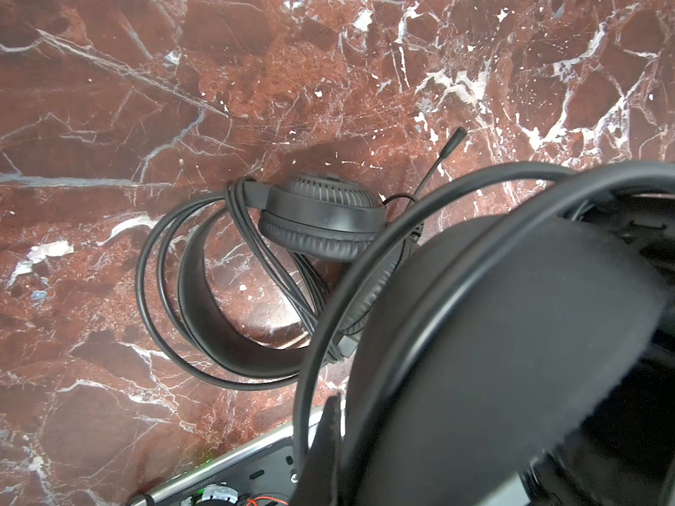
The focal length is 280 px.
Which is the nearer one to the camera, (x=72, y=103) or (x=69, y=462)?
(x=72, y=103)

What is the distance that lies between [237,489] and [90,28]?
0.406 metres

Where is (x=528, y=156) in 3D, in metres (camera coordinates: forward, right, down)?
(0.327, 0.229, -0.107)

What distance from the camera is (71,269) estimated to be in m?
0.256

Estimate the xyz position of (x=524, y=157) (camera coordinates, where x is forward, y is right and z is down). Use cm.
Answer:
(32.6, 22.3, -10.6)

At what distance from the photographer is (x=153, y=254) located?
0.266 meters

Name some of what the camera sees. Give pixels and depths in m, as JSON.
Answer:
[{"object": "table", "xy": [78, 110], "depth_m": 0.240}]

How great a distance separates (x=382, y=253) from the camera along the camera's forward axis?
0.088 meters

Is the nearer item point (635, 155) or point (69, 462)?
point (69, 462)

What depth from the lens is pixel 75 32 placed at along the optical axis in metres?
0.232

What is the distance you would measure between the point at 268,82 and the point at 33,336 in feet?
0.957

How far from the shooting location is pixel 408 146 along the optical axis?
0.976 feet

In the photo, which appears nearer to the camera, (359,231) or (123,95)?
(359,231)

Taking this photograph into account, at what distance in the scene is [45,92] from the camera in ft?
0.769

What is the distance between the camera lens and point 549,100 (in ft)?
1.058

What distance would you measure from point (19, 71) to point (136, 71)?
0.259ft

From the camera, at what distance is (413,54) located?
0.285 metres

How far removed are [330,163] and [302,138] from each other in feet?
0.114
